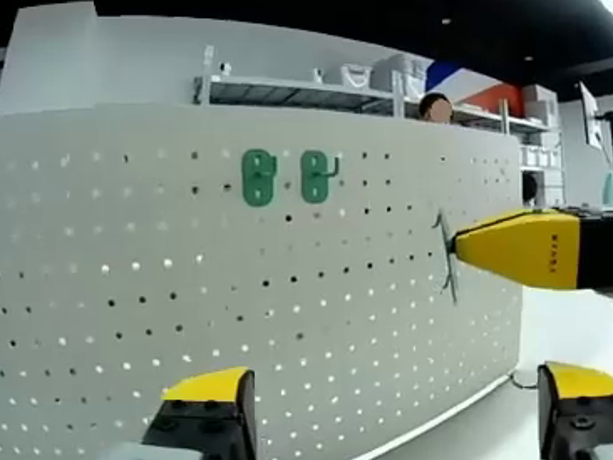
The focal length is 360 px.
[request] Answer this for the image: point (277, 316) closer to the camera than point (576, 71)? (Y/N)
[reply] Y
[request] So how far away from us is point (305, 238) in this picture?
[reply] I'd say 300 mm.
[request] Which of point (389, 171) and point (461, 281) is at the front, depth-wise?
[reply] Point (389, 171).
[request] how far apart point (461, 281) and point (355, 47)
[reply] That's roughly 3248 mm.
